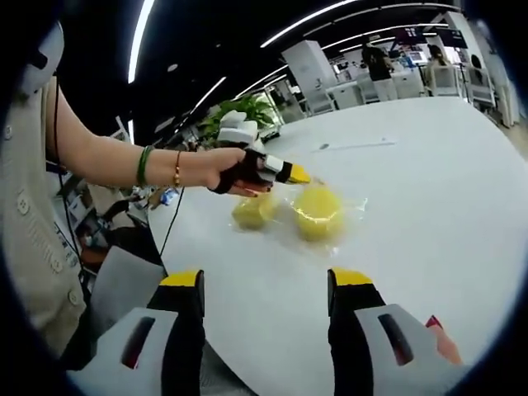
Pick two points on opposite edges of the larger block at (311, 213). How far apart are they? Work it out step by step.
Real size ≈ 7.8 cm
Endpoints: (295, 217), (342, 207)
Apparent size = √((342 − 295)² + (217 − 207)²) = 48 px
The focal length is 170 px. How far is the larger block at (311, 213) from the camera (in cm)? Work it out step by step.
Distance = focal length × real size ÷ apparent size = 170 × 7.8 ÷ 48 = 27.6 cm
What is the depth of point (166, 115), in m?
4.257
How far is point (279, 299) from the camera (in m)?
0.207
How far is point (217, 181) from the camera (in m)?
0.286
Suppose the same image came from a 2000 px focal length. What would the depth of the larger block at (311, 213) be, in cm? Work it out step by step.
Distance = focal length × real size ÷ apparent size = 2000 × 7.8 ÷ 48 = 325.0 cm
